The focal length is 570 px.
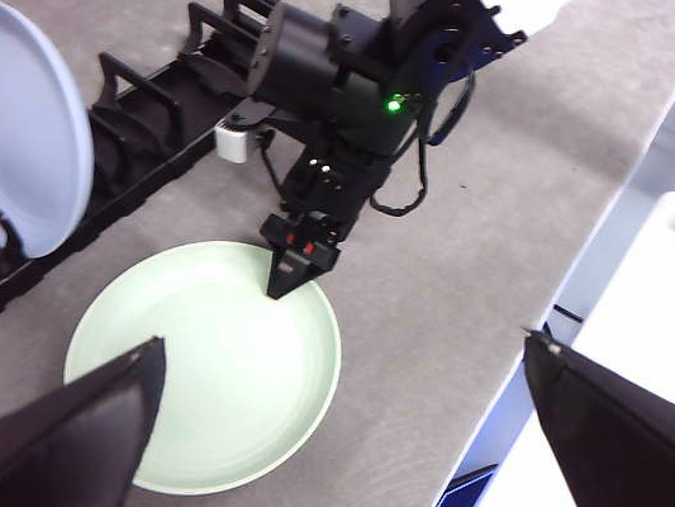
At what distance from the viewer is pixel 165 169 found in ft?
1.781

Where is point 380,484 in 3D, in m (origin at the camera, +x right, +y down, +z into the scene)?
(0.031, 0.165, 0.417)

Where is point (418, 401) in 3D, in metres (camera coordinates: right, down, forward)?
(0.063, 0.115, 0.452)

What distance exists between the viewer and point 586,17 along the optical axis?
749 mm

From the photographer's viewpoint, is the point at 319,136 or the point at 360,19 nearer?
the point at 360,19

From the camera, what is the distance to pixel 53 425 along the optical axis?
0.300 ft

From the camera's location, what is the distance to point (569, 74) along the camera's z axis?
2.235 ft

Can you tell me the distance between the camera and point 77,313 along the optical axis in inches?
18.81

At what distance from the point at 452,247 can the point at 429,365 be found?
4.72 inches

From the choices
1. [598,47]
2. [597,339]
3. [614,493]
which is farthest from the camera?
[598,47]

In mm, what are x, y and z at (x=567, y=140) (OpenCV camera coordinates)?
(250, -123, 620)

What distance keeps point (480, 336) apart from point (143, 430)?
40.0cm

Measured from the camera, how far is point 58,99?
426mm

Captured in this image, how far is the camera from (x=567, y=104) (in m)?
0.652

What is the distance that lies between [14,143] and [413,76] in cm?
33.5

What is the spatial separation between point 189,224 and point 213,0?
0.348 metres

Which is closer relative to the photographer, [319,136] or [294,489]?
[319,136]

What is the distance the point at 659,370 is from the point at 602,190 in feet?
0.631

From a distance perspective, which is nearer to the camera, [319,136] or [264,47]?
[264,47]

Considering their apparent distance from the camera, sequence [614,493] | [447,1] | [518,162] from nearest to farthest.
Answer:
[614,493], [447,1], [518,162]

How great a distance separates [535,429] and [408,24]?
314 mm

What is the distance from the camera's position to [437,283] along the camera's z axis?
0.511 meters

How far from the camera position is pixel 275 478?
416 millimetres
